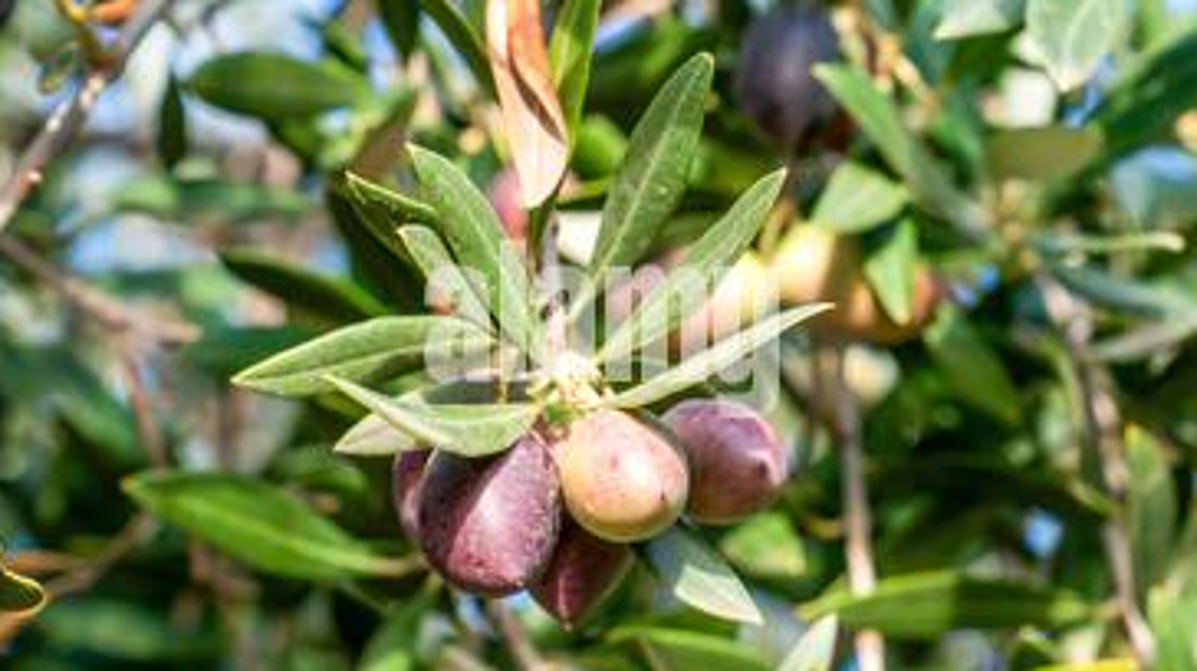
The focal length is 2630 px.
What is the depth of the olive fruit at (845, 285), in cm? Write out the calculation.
Edge pixels: (768, 255), (931, 318)
Physical span ≈ 3.6 cm
Span in pixels = √((931 - 768)² + (318 - 255)²) = 175 px
Depth = focal length · physical span / span in pixels = 2630 · 3.6 / 175 = 54.1 cm
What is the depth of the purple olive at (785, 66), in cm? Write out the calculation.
Edge pixels: (785, 1), (785, 148)
Physical span ≈ 3.0 cm
Span in pixels = 148 - 1 = 147 px
Depth = focal length · physical span / span in pixels = 2630 · 3.0 / 147 = 53.7 cm
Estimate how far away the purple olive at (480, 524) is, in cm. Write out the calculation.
Edge pixels: (524, 436), (524, 590)
Physical span ≈ 2.1 cm
Span in pixels = 590 - 436 = 154 px
Depth = focal length · physical span / span in pixels = 2630 · 2.1 / 154 = 35.9 cm
